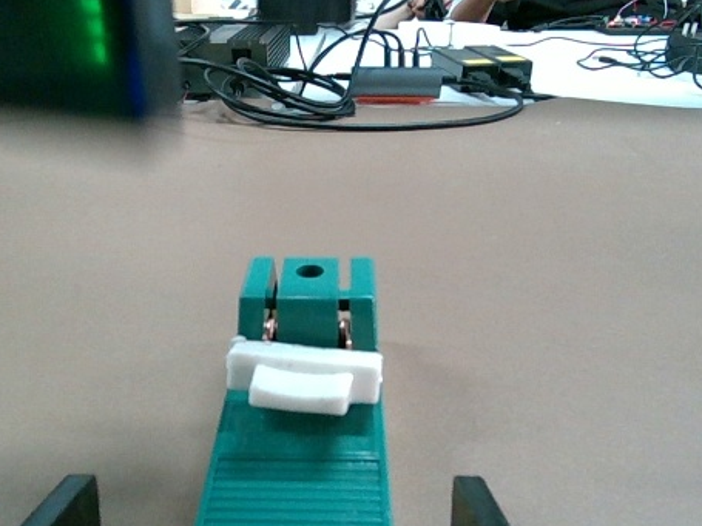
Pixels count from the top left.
Operator: i need the depth for pixel (269, 281)
Use meters. Tell me briefly.
Robot: That's 0.184 m.
Operator: what's the real distance pixel (269, 281) to pixel (65, 461)
Use meters. Tell me briefly.
Robot: ~0.084 m
Operator: Compute the depth of pixel (207, 337) in camera coordinates. Use meters. Tell me briefly.
Robot: It's roughly 0.238 m from the lens.
